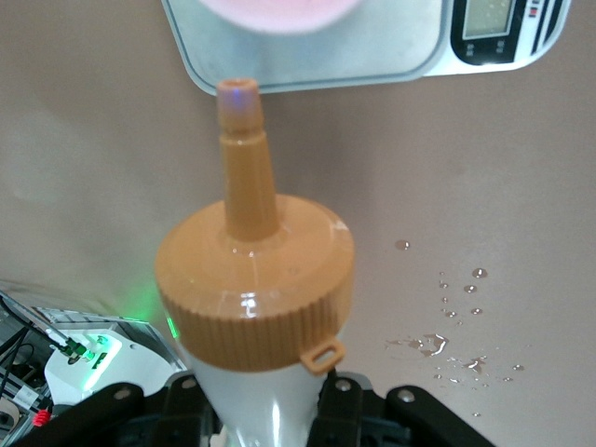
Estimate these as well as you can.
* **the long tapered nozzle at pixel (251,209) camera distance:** 0.08 m
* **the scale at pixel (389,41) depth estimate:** 0.18 m
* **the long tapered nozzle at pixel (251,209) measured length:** 0.03 m
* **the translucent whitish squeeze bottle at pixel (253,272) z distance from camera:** 0.08 m
